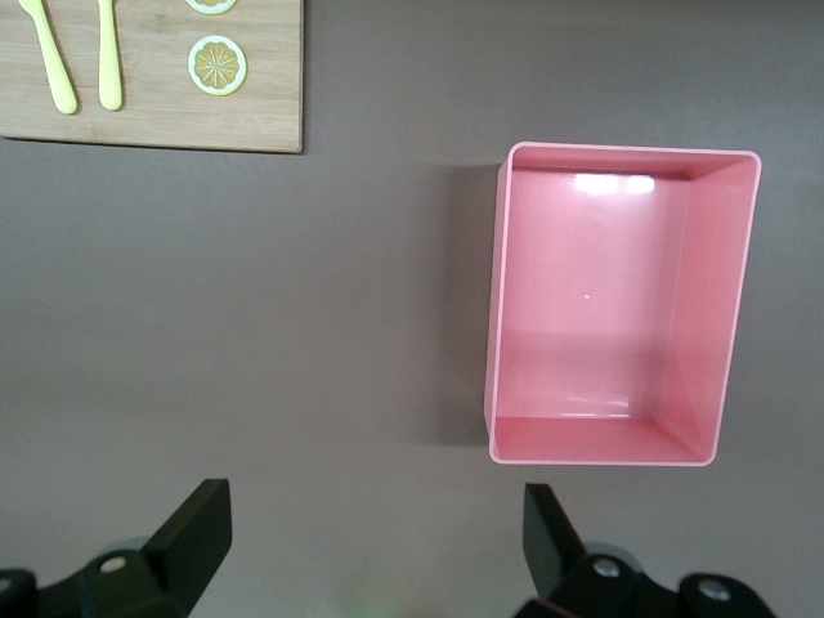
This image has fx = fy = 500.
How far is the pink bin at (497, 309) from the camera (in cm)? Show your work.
True size ≈ 25.0 cm
Opposite edges: (492, 300), (738, 314)
Size in pixels = √((738 - 492)² + (314 - 300)²) = 246 px
Depth = focal length × true size / size in pixels = 500 × 25.0 / 246 = 50.8 cm
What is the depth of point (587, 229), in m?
0.568
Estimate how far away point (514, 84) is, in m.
0.537
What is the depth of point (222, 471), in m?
0.617
